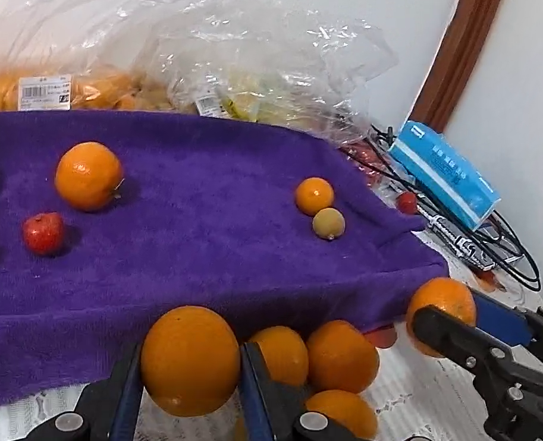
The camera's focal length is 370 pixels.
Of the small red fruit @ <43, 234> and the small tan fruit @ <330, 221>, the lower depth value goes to the small red fruit.
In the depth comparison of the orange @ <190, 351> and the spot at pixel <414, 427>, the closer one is the orange @ <190, 351>.
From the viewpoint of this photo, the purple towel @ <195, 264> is 0.209 m away.
